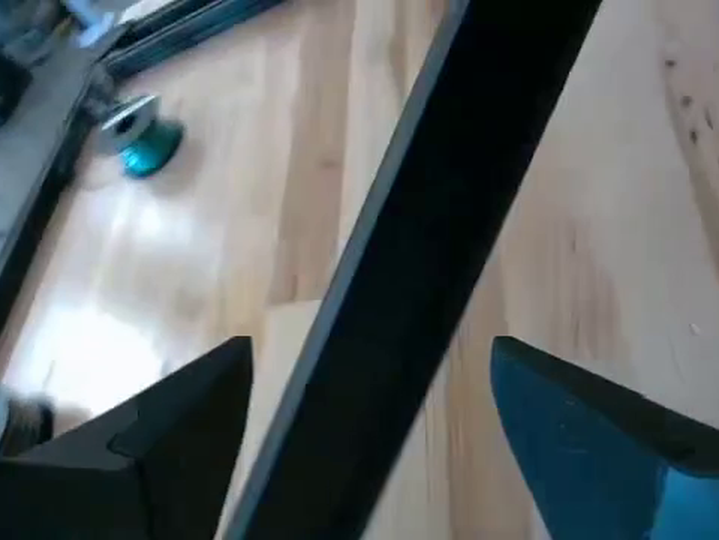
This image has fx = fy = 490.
How far off is the spot at (102, 386) from whoever took this picture? Answer in centimetres. -> I'd say 31.4 centimeters.
How far off is the spot at (545, 317) from whoever took this picture? Answer in centimetres. -> I'd say 21.1 centimeters.
How far off is the spot at (659, 299) from whoever took this picture? Answer in centimetres. -> I'd say 19.5 centimeters.
How far off is the spot at (134, 210) from whoever took this picture? Answer in centimetres. -> I'd say 40.4 centimeters.
How far off is the spot at (283, 369) from whoever took this picture? Answer in centimetres. -> I'd say 25.6 centimeters.
How far off is the spot at (477, 503) from whoever took this picture? Answer in centimetres. -> I'd say 18.7 centimeters.
